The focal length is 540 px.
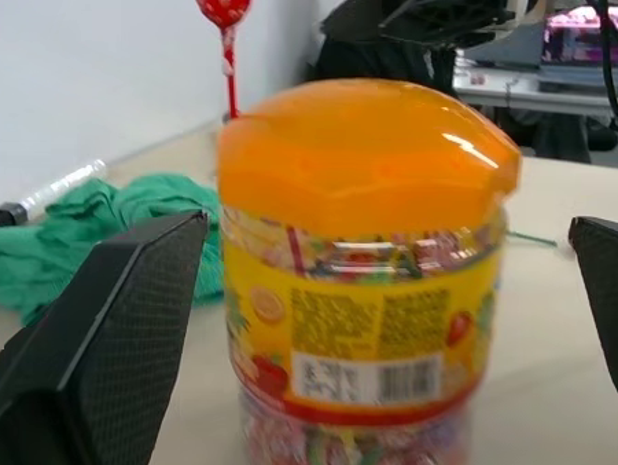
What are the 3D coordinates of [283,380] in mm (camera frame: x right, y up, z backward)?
(-10, -62, -233)

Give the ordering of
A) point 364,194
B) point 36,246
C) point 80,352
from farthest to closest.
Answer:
point 36,246 → point 364,194 → point 80,352

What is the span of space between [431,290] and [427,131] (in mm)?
59

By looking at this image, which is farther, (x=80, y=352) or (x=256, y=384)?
(x=256, y=384)

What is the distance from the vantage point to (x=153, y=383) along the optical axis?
78 millimetres

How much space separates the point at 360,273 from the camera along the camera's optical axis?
20.1 centimetres

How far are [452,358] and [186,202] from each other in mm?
311

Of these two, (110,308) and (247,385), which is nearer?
(110,308)

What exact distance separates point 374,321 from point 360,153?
0.208 ft

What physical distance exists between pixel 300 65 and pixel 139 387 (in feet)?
3.312

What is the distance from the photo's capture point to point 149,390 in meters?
0.077

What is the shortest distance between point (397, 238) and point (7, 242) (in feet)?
1.182

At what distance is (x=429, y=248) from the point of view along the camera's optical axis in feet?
0.635

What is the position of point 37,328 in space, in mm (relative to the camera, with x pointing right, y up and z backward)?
(-31, -11, -65)

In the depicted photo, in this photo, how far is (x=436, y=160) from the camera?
0.189 metres

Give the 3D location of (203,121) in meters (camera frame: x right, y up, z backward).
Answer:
(-0.159, 0.170, -0.837)

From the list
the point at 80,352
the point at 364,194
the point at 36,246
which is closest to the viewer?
the point at 80,352

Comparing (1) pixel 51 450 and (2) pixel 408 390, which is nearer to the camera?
(1) pixel 51 450

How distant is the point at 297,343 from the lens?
221 mm

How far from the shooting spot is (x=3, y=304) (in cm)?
43.1

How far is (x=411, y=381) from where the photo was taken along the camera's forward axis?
8.57 inches

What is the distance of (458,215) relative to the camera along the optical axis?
0.619 ft

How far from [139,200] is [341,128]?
273 millimetres
